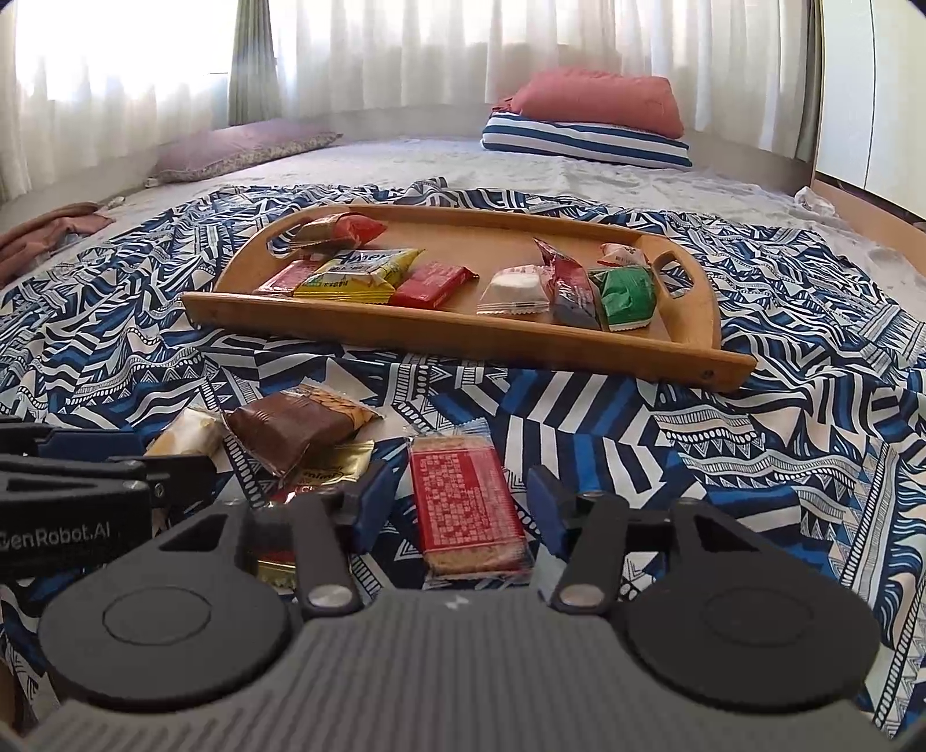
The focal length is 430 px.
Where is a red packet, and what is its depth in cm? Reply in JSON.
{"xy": [470, 529], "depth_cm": 12.8}
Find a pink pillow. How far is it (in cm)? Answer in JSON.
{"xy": [567, 95], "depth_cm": 109.5}
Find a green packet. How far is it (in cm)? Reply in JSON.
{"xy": [628, 293], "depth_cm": 26.8}
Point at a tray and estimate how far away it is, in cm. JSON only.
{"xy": [680, 348], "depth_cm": 21.5}
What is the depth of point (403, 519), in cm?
14.1
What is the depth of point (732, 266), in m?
0.400
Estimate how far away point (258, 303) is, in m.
0.255
